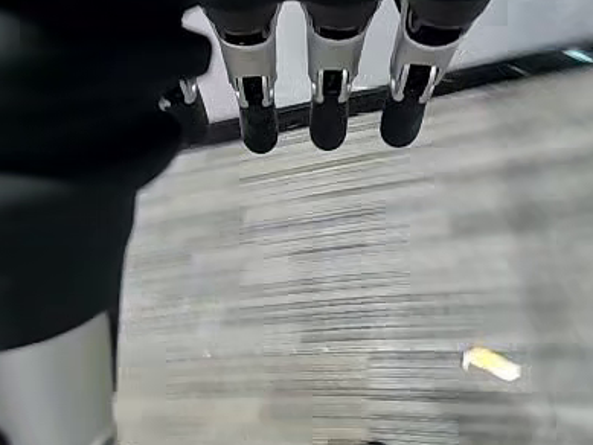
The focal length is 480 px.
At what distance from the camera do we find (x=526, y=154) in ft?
2.468

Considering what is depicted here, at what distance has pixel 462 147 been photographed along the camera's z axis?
797 millimetres

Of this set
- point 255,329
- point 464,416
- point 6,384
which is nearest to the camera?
point 6,384

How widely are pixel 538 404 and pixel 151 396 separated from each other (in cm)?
58.1

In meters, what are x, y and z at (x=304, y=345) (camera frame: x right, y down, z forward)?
(0.011, 0.192, 0.740)

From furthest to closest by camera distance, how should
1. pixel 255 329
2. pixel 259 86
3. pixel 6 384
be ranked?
pixel 255 329
pixel 259 86
pixel 6 384

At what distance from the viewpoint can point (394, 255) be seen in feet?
2.477

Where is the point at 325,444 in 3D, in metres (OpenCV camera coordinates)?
(0.040, 0.312, 0.664)

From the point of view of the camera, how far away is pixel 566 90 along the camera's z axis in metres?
0.779

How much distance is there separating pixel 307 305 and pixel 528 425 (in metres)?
0.343

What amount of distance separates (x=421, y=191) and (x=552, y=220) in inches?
7.58

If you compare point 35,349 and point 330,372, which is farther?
point 330,372

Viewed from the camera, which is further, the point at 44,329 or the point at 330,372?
the point at 330,372

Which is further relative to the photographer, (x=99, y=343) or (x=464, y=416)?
(x=464, y=416)

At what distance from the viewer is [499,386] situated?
624 mm

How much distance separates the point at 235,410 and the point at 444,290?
36.6cm

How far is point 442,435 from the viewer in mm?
621

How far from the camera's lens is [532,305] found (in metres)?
0.653

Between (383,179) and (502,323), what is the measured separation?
30.1 cm

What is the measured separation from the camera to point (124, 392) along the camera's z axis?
81.0 cm

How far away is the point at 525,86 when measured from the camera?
0.807 metres

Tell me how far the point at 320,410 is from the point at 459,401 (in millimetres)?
192

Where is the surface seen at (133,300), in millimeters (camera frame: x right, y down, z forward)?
(-308, 148, 894)
